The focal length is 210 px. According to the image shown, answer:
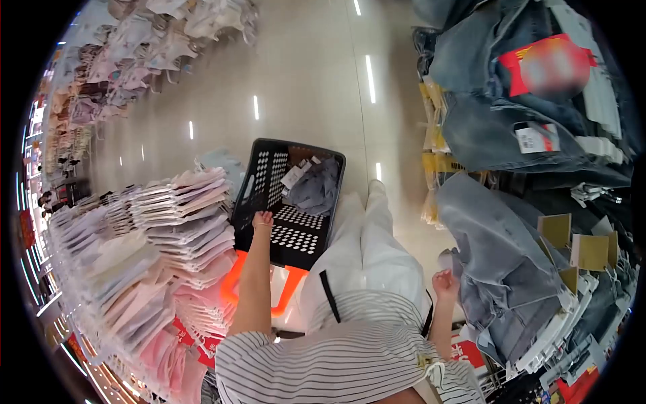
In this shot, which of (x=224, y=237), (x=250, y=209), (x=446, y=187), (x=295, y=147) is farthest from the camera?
(x=295, y=147)

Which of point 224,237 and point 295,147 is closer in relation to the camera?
point 224,237

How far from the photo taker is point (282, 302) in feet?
1.889

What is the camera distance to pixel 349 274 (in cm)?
53.0

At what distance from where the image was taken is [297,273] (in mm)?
699

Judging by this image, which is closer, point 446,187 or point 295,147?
point 446,187

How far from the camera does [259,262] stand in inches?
17.62

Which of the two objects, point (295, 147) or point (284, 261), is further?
point (295, 147)

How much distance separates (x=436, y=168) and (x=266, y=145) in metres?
0.889

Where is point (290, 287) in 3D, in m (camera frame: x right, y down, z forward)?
(-0.138, 0.270, 0.629)

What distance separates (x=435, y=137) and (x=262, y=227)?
0.966 meters

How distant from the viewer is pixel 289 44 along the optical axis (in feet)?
3.302

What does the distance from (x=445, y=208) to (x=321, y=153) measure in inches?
26.56

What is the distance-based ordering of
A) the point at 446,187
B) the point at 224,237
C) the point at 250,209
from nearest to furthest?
the point at 224,237 → the point at 446,187 → the point at 250,209

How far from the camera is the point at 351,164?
3.967 ft

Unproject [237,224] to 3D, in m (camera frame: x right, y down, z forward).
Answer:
(-0.369, 0.077, 0.737)

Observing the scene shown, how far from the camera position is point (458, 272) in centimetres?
54.4

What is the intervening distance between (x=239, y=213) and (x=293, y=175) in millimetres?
444

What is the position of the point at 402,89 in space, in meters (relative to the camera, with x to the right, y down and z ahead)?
(0.415, -0.679, 1.027)

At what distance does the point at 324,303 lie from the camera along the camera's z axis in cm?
47.1

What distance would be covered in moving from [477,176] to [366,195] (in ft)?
2.306

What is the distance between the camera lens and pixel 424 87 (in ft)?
3.113

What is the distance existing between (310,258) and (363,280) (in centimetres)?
34.0
